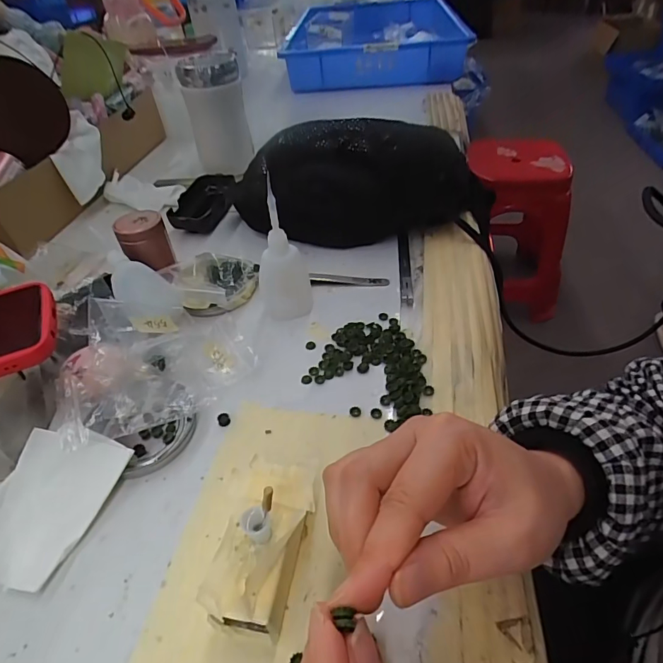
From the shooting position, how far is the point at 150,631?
23.1 cm

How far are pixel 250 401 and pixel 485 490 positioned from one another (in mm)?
193

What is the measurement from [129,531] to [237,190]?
14.42 inches

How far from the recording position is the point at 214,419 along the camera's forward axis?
1.052ft

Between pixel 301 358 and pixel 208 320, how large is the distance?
101 mm

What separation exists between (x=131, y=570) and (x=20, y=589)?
59 millimetres

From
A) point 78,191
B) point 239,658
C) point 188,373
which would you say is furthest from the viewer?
point 78,191

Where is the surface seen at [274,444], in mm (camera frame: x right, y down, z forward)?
(-40, 78, 309)

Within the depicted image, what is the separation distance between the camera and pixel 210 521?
271mm

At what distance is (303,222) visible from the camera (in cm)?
45.8

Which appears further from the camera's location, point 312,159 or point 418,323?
point 312,159

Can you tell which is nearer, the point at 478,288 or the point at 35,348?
the point at 35,348

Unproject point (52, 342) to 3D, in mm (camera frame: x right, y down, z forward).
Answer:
(-178, 7, 284)

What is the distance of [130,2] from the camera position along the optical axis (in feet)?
2.75

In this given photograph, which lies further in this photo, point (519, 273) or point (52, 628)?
point (519, 273)

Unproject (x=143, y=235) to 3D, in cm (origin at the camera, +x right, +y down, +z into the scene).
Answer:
(-17.4, -8.9, 41.2)

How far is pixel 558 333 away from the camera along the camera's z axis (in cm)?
150.8

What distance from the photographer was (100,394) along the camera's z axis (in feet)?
1.02

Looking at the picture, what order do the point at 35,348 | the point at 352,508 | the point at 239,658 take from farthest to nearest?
the point at 35,348 > the point at 239,658 > the point at 352,508

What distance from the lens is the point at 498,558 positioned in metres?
0.17

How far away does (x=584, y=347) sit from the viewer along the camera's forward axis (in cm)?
151.5

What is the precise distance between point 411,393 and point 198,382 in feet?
0.53

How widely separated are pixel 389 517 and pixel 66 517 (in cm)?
21.6
